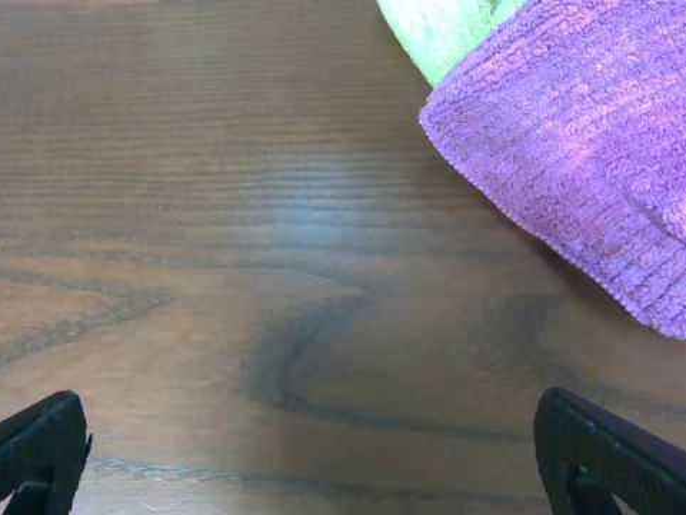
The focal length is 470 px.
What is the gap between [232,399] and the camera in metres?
0.17

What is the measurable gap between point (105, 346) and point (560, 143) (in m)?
0.20

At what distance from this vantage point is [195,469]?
0.16 metres

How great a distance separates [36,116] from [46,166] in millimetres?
33

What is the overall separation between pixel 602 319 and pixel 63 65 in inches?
11.13

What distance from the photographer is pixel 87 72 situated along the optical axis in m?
0.23

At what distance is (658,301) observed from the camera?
182 millimetres

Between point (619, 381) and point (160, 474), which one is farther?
point (619, 381)

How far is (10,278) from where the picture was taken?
18.3 cm

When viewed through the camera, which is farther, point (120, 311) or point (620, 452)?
point (120, 311)

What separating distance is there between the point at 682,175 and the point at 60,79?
28.4 centimetres

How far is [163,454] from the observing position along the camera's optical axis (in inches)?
6.29

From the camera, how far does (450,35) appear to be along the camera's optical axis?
0.700 feet

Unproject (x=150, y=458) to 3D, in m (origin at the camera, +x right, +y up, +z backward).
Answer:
(-0.068, -0.071, -0.159)

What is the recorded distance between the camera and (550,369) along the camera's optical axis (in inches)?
7.09

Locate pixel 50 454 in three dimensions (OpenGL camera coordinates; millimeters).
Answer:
(-54, -36, -81)

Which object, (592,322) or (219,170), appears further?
(219,170)

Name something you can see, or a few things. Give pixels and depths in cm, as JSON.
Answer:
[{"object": "green cloth", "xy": [443, 29], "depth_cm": 21.5}]
